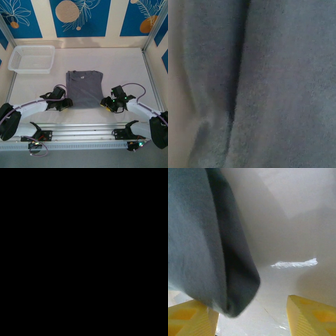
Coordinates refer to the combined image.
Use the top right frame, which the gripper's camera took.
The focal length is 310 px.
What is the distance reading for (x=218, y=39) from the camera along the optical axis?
0.302ft

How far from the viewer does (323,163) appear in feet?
0.442

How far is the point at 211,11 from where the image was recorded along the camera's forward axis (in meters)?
0.089

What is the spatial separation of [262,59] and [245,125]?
0.073ft

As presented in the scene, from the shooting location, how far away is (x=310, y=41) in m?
0.114

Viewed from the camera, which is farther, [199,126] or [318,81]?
[318,81]

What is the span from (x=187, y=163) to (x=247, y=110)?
2.7 cm

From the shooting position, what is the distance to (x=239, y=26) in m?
0.095

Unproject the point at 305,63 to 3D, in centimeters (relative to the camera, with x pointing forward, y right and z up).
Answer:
(11.5, 1.9, 0.7)

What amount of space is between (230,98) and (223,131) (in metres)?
0.011

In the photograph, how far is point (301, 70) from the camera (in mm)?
115

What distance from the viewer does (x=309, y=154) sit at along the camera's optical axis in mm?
128

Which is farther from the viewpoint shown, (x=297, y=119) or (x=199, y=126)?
(x=297, y=119)

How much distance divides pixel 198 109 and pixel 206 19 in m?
0.028

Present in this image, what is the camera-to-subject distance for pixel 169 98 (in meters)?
0.090

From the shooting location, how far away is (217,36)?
92 millimetres

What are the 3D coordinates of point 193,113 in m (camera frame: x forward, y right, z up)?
(0.096, -0.019, -0.009)

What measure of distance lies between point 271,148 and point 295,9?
5.0cm

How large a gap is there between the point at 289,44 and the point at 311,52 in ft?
0.046

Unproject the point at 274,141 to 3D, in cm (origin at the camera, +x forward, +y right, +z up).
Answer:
(11.5, 0.8, -2.2)

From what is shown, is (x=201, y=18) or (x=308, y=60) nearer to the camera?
(x=201, y=18)
